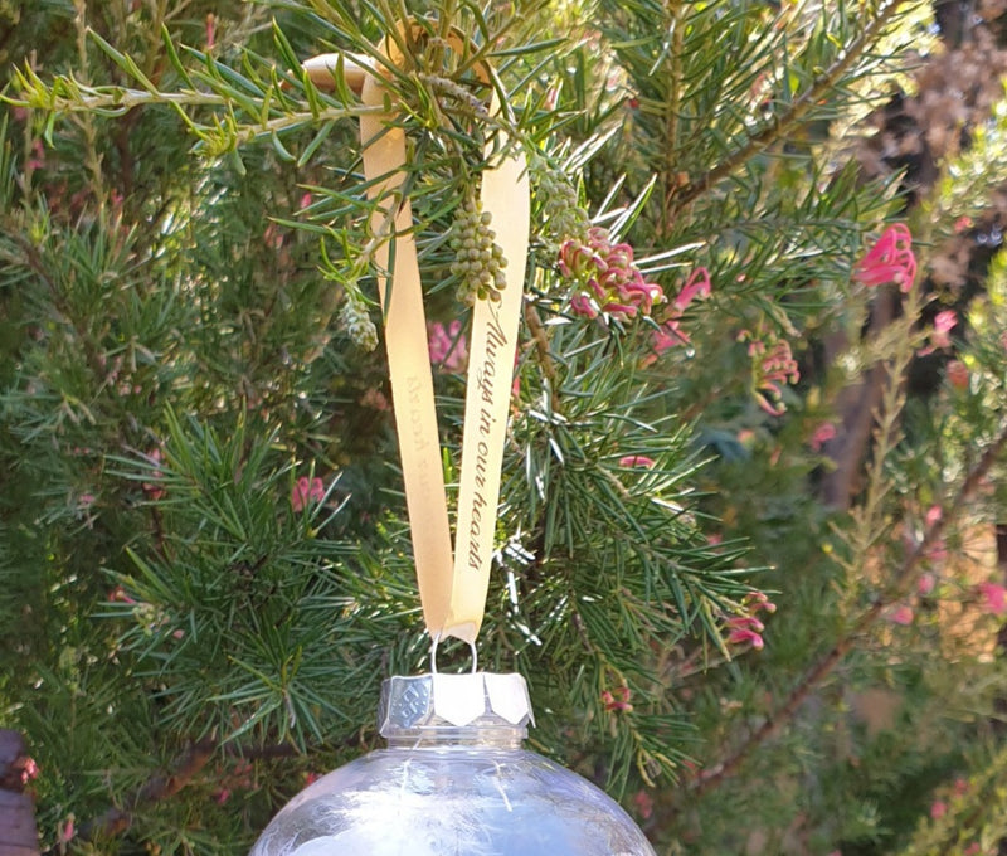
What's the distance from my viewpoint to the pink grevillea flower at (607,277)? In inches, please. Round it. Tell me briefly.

Approximately 16 inches.

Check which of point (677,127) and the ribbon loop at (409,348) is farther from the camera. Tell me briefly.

Point (677,127) is more distant.

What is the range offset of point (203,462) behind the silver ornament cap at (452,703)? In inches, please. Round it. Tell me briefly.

Around 4 inches, I think.

